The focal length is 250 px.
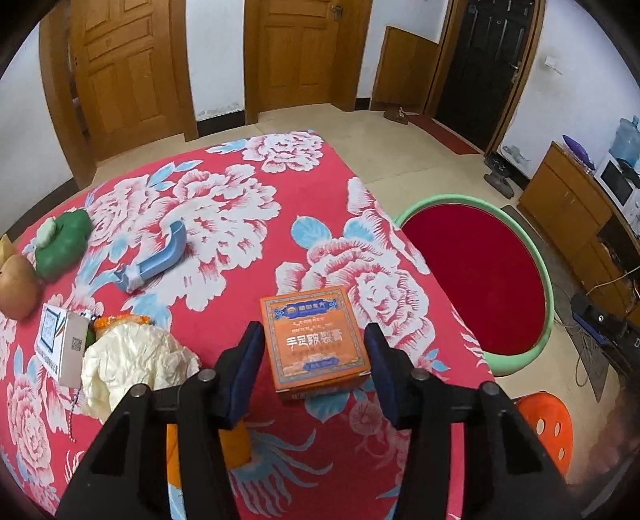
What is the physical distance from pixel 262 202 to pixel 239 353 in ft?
0.547

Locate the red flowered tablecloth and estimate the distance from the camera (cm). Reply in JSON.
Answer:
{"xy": [224, 192], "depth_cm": 23.0}

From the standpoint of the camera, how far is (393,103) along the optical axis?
6.447 ft

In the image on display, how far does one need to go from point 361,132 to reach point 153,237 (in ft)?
5.729

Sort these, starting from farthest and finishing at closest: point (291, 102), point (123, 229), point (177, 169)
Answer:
1. point (291, 102)
2. point (177, 169)
3. point (123, 229)

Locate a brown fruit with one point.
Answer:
(16, 284)

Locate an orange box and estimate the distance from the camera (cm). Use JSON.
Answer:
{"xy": [316, 344], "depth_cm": 9.8}

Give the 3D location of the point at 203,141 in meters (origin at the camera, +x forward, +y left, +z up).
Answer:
(1.382, 0.766, 0.836)

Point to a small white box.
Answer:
(60, 340)

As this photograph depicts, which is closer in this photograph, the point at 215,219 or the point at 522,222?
the point at 215,219

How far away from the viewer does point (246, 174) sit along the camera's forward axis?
252mm

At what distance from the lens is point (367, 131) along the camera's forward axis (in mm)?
1610

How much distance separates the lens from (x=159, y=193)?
0.745ft

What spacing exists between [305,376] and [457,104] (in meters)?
2.833

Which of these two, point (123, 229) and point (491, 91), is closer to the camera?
point (123, 229)

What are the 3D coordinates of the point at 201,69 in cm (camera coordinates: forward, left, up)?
(103.4, 71.8, 120.9)

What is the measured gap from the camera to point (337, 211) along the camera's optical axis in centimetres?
22.5

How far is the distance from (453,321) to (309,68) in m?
2.212

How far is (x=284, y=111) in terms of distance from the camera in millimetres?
1735

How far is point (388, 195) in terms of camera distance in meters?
1.144

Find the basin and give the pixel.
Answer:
[545, 281]

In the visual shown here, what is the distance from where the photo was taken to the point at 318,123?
1.621m
